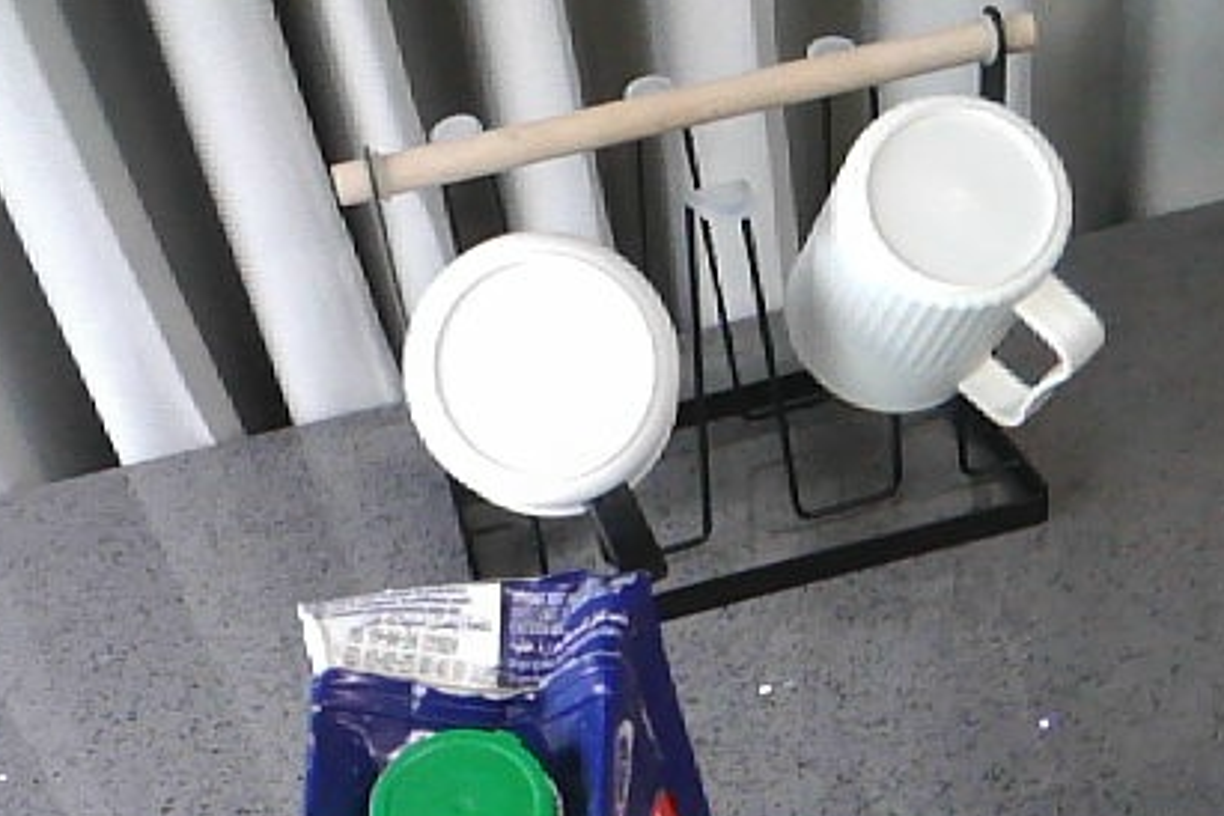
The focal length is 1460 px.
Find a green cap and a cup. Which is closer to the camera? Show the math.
Green cap: at (469, 811), depth ≈ 24.3 cm
Cup: at (939, 239), depth ≈ 47.2 cm
Compare the depths: 24.3 < 47.2
Answer: green cap
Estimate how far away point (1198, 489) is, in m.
0.584
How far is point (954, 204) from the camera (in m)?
0.475
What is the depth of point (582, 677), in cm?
25.7
